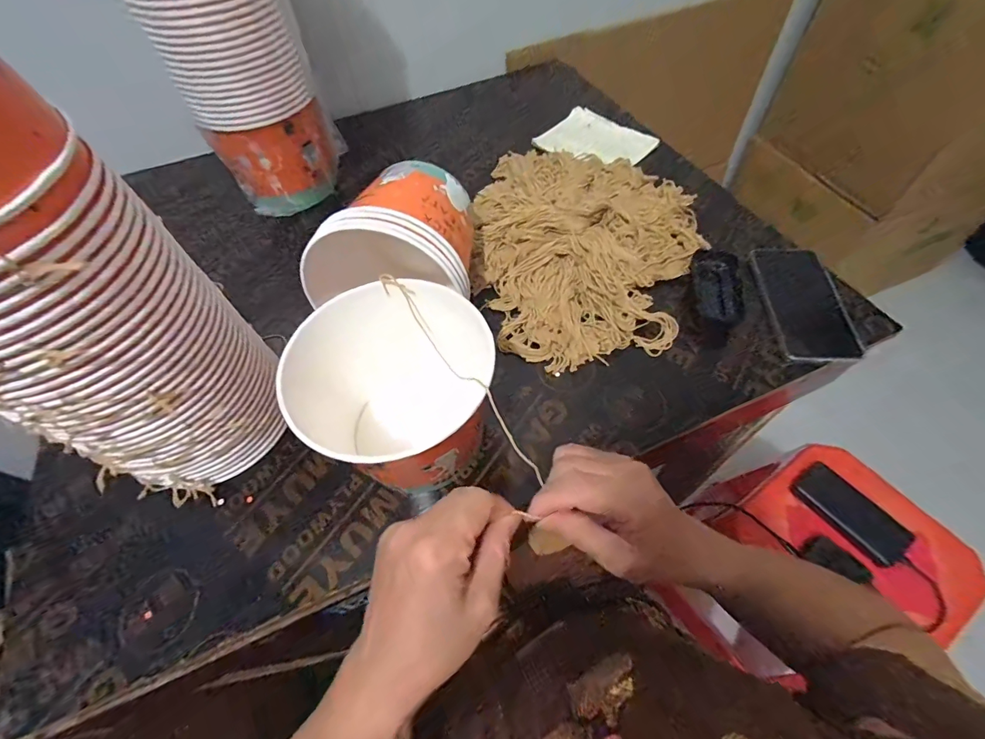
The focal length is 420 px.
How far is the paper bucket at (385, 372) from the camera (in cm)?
38.0
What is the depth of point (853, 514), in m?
0.677
